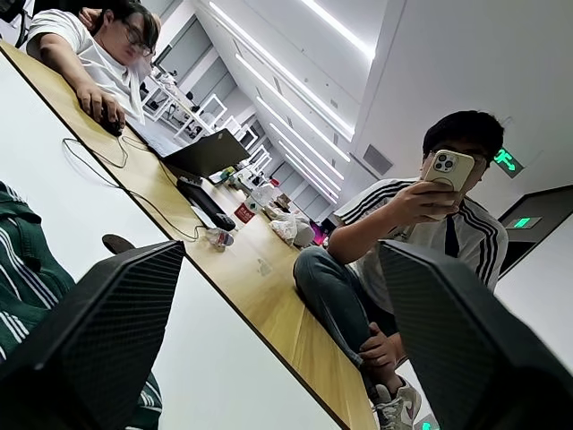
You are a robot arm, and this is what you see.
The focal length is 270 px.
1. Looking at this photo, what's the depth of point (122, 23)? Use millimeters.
Its depth is about 1033 mm.
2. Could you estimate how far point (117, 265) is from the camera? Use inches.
The camera is 2.7 in from point (117, 265).
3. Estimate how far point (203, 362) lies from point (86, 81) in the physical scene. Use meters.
I'd say 0.817 m.
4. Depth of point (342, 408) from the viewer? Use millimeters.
I'd estimate 489 mm.
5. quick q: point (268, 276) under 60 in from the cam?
Yes
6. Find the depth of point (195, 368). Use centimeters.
I'd estimate 29.6 cm.
